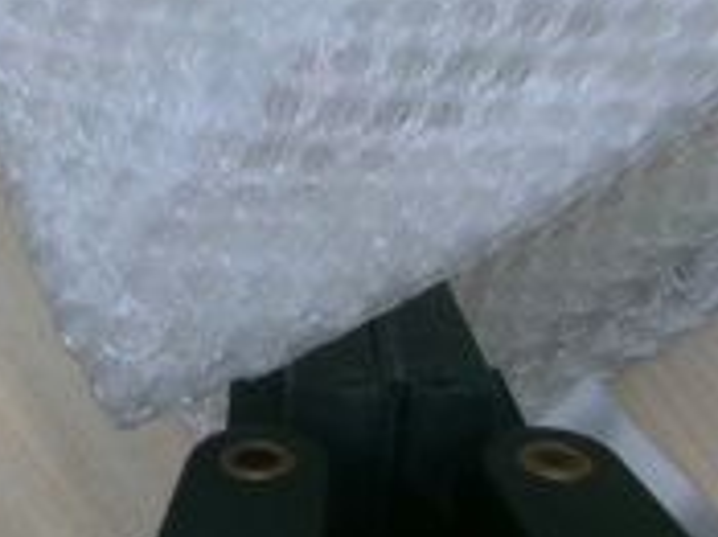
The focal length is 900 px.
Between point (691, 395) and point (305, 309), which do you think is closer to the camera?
point (305, 309)

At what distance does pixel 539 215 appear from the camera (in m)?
0.10

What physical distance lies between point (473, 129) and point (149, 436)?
0.06 metres

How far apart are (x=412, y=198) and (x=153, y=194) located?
0.091 ft

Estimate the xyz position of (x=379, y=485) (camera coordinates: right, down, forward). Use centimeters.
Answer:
(0.2, 1.8, 7.6)

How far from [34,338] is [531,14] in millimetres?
74

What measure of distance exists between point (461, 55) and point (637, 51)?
18 millimetres

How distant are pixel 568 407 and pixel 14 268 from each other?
73 millimetres

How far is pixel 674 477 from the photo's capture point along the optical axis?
0.12 metres

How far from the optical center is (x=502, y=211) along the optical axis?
0.09 m

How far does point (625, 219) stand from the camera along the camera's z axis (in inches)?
3.86

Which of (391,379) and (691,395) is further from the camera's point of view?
(691,395)

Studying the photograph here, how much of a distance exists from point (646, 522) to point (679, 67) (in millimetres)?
51

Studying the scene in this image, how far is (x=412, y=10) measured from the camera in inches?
3.78

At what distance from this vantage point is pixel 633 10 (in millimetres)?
96

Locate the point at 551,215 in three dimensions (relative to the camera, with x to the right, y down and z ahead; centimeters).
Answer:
(2.0, -0.6, 9.6)

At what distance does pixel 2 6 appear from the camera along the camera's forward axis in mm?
96

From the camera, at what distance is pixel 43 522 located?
114 millimetres

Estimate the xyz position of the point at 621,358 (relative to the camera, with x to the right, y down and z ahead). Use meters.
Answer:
(0.028, 0.010, 0.098)

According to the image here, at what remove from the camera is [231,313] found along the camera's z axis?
9.3cm

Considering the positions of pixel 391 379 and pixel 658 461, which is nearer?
pixel 391 379
